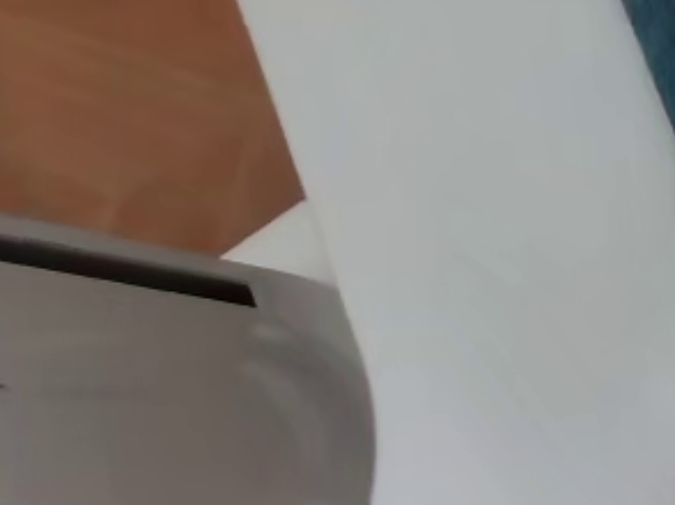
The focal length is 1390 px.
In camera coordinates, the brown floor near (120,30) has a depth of 144 cm.
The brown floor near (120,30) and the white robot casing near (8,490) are 97 cm apart.
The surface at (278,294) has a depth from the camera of 77 cm.
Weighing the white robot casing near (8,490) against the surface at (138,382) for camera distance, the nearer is the white robot casing near (8,490).
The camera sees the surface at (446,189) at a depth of 27 cm.
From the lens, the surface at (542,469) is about 25 cm away.
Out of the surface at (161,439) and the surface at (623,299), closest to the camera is the surface at (623,299).
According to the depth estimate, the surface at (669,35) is 25 cm from the camera.
